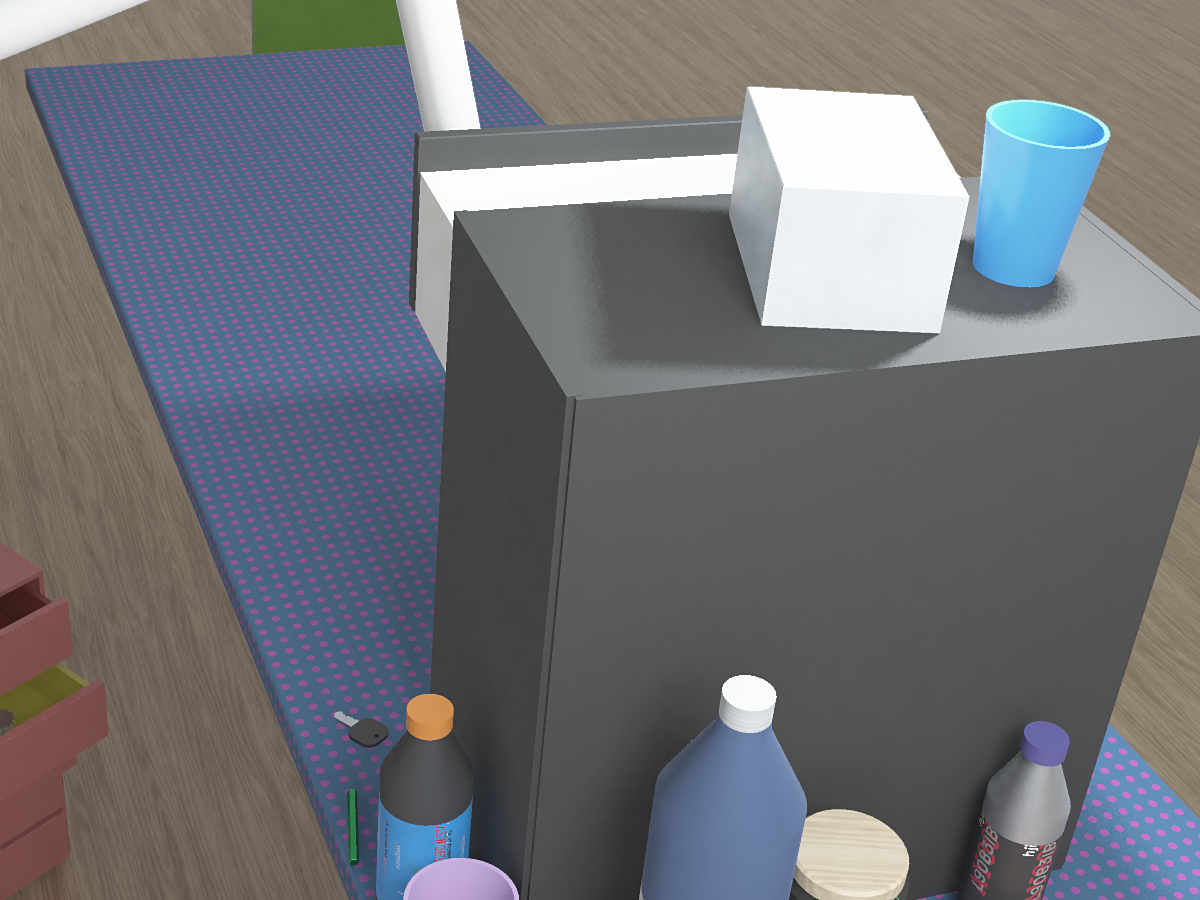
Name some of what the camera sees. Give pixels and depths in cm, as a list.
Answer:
- cup [1033,187]: 107.6 cm
- key [363,730]: 139.4 cm

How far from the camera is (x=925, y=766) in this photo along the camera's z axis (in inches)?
48.13

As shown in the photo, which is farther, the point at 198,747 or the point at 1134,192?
the point at 1134,192

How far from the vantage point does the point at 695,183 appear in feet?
4.40

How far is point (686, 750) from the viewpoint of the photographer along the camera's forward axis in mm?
1028

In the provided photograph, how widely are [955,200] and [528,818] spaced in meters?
0.46

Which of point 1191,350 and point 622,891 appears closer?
point 1191,350

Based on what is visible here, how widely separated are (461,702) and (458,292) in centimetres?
29.8

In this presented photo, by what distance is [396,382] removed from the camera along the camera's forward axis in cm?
184.0

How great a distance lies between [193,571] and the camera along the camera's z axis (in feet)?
9.92

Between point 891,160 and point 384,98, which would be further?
point 384,98

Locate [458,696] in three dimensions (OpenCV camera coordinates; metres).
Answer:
(-0.099, 0.173, 1.267)

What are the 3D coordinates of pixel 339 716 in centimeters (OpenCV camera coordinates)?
(-20.3, 20.8, 140.6)

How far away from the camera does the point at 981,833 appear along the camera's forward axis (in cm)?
123.0

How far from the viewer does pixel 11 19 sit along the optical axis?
3.842ft

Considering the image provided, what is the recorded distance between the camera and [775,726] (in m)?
1.15

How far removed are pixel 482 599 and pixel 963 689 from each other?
0.32 metres

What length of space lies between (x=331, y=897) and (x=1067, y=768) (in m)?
1.42
